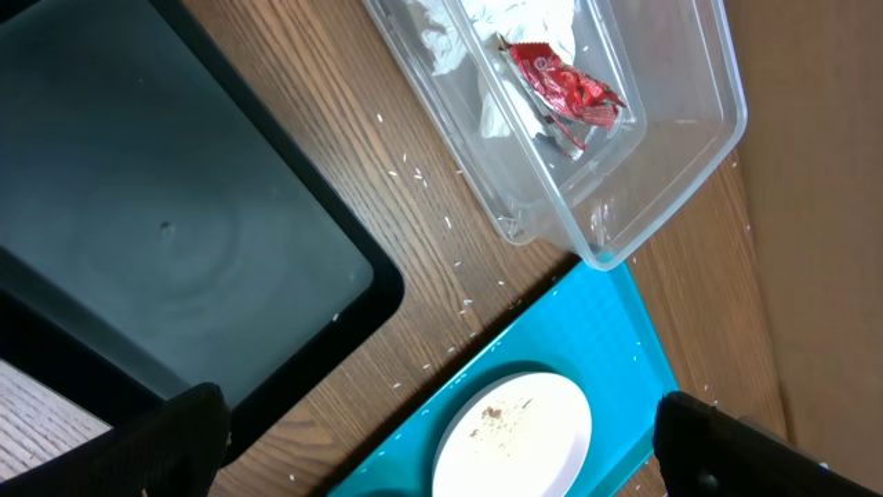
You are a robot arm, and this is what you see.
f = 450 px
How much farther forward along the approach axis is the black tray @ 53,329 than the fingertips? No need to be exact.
6 inches

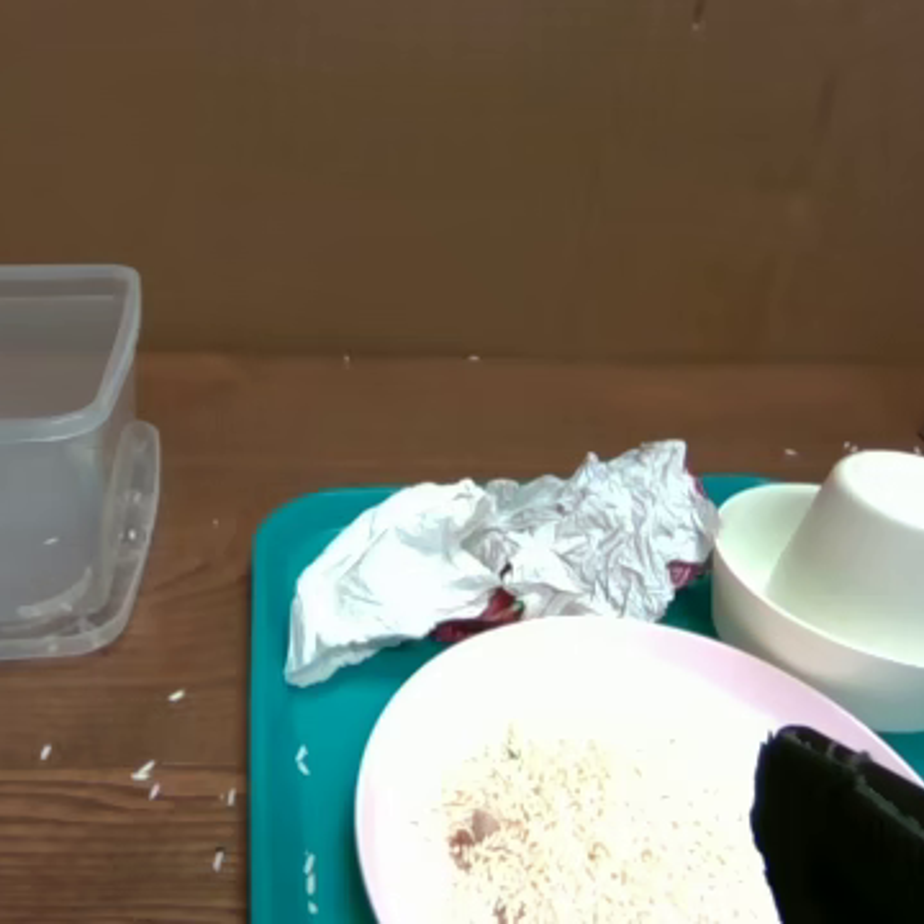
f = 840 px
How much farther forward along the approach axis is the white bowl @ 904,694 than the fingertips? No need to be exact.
6 inches

